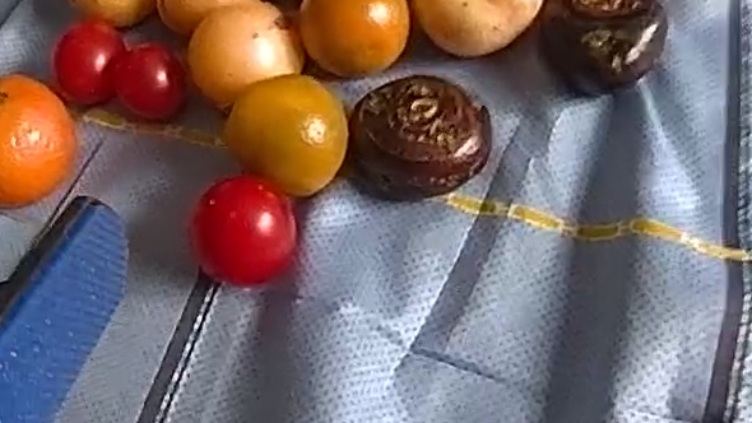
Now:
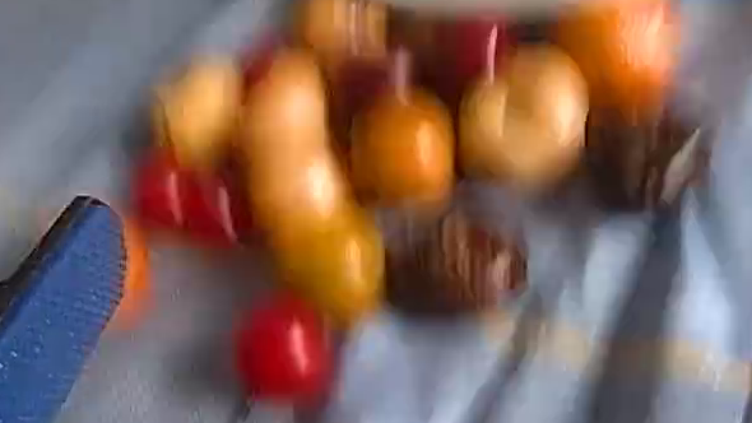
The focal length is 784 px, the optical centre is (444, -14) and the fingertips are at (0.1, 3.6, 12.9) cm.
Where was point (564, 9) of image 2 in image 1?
out of view
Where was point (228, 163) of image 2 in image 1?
[163, 34]
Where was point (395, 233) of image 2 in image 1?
[353, 108]
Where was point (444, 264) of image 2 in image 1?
[415, 140]
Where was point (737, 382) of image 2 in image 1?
[714, 260]
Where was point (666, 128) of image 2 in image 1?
[619, 13]
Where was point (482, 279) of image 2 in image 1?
[455, 155]
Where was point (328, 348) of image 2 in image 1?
[291, 231]
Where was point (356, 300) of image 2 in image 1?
[317, 178]
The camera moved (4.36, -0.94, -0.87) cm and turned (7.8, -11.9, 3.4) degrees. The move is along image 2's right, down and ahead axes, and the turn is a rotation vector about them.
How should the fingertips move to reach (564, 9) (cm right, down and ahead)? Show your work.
Same point in image 1: out of view, so can't triangulate
Depth: about 30.3 cm
Right of the camera = (x - centre x) * depth / focal length = (564 - 444) * 30.3 / 784 = 4.6 cm
Down from the camera = (y - centre y) * depth / focal length = (9 - (-14)) * 30.3 / 784 = 0.9 cm
Offset = (right, down, depth) - fingertips = (4.6, 0.9, 30.3) - (0.1, 3.6, 12.9) = (4.5, -2.7, 17.4) cm
Between the fingers? no
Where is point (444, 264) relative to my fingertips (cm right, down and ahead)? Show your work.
Same point in image 1: (415, 140)
Lens distortion: small
Corrected for the turn = (415, 140) rotated by (-7.8, 11.9, -3.4) degrees = (594, 255)
Shift in x = 594 - 444 = 150 px
Pixels from centre = 594 - 444 = 150 px
Depth = (focal length * move right - pixels from centre * move ahead) / shift = (784 * 4.36 - 150 * (-0.87)) / 150 = (3418.24 - (-130.5)) / 150 = 3548.74 / 150 = 23.7 cm
Right of the camera: about 0.0 cm
Down from the camera: about 8.8 cm
Offset = (right, down, depth) - fingertips = (0.0, 8.8, 23.7) - (0.1, 3.6, 12.9) = (-0.1, 5.2, 10.8) cm
Between the fingers? no
